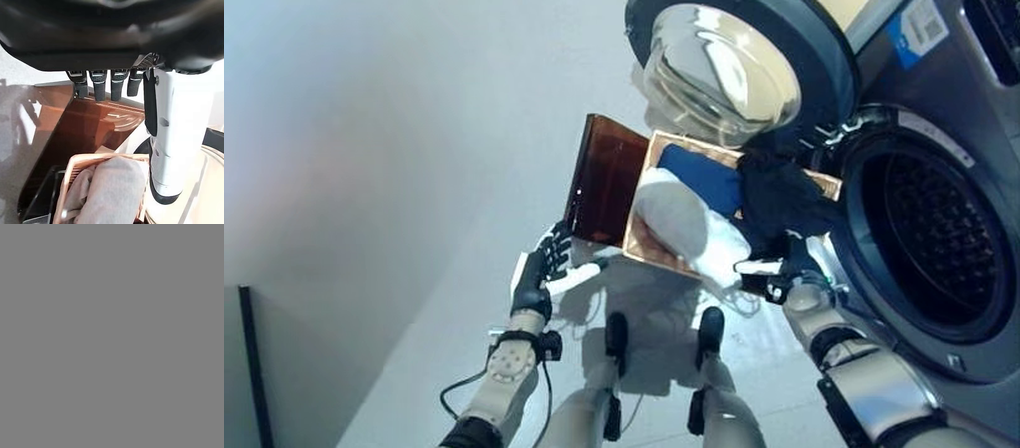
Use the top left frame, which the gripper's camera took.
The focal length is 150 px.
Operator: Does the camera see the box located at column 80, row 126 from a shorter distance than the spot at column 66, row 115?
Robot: No
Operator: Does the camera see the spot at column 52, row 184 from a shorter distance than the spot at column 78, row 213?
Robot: No
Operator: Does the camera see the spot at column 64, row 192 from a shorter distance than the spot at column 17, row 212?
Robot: Yes
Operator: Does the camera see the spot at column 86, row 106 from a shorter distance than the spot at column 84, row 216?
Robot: No
